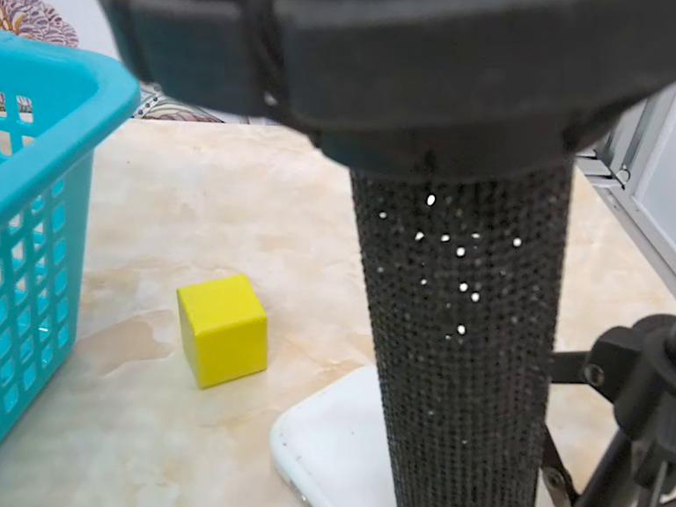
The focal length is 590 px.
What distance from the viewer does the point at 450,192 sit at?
0.315ft

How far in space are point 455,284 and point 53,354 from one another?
6.84 inches

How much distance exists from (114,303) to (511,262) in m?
0.217

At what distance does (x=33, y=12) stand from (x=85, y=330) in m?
0.268

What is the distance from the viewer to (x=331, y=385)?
226 mm

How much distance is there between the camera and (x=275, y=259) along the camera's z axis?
306 millimetres

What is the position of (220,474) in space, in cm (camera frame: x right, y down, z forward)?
(-4.2, 7.5, 21.0)

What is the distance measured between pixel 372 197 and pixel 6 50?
0.615 ft

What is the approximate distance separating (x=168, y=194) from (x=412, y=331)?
10.46 inches

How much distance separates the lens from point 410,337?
0.118 meters

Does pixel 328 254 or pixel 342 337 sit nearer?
pixel 342 337

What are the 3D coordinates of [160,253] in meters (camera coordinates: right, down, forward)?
(-0.088, 0.001, 0.303)

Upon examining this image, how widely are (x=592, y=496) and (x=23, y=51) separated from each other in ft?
0.805

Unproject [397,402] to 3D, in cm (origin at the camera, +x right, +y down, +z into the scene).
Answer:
(1.4, 3.2, 13.2)

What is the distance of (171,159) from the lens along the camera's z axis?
0.393 m

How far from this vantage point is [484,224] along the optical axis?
9.9cm

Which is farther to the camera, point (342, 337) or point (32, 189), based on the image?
point (342, 337)

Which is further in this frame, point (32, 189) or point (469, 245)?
point (32, 189)

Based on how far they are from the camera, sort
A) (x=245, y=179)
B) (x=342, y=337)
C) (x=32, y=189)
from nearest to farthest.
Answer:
(x=32, y=189)
(x=342, y=337)
(x=245, y=179)

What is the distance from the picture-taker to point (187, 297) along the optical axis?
0.242 m

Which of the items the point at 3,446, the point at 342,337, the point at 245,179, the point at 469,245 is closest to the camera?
the point at 469,245

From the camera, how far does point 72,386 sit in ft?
0.772

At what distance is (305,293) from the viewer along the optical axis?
28.7cm
